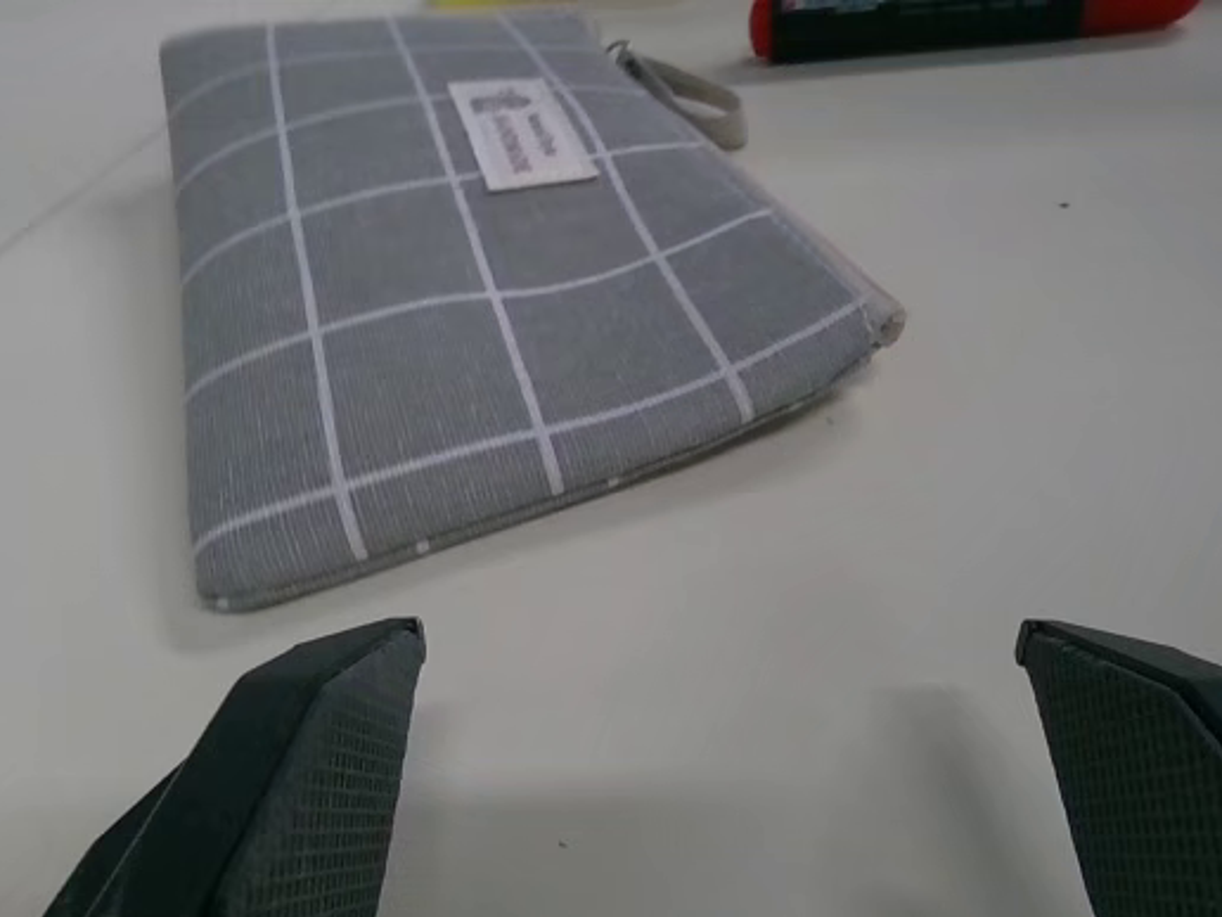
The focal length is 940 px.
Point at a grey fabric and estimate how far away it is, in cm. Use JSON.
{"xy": [432, 361], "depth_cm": 16.6}
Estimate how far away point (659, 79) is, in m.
0.261
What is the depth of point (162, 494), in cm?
17.5
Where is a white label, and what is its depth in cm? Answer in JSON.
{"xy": [526, 143], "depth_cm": 20.9}
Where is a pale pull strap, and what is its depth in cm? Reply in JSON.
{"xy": [690, 95], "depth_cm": 26.2}
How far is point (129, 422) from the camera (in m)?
0.194
